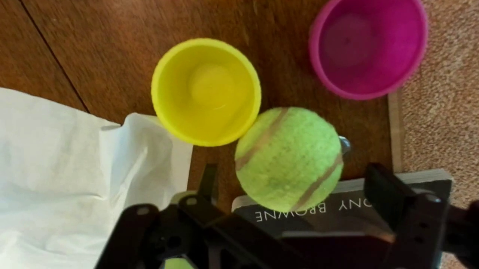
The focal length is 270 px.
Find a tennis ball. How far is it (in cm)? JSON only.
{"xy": [289, 160], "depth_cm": 13.8}
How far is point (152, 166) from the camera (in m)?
0.18
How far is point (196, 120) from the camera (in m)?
0.17
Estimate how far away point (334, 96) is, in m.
0.18
